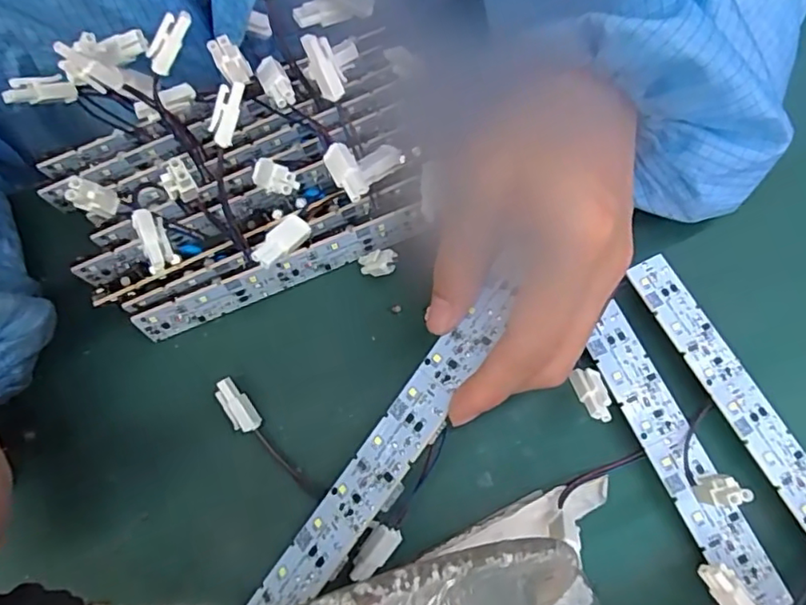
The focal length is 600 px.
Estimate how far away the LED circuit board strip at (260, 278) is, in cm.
28.3
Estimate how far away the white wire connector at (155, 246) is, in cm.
23.1
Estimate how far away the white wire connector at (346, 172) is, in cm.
23.9
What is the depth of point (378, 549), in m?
0.24
